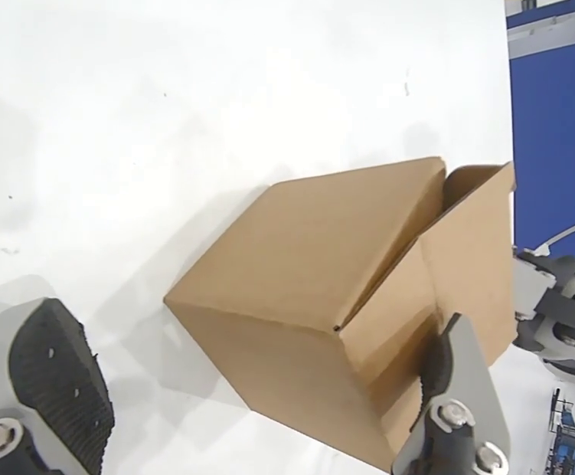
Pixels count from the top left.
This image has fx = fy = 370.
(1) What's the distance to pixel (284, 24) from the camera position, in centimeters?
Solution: 19.3 centimeters or so.
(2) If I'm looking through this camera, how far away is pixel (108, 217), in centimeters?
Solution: I'd estimate 12.2 centimeters.
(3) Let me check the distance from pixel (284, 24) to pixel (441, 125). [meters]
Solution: roughly 0.203 meters
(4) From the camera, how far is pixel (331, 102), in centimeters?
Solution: Pixel (331, 102) sits about 22.4 centimeters away.
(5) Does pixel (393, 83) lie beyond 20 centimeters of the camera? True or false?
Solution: True
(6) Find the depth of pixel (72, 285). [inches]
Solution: Approximately 4.4 inches.
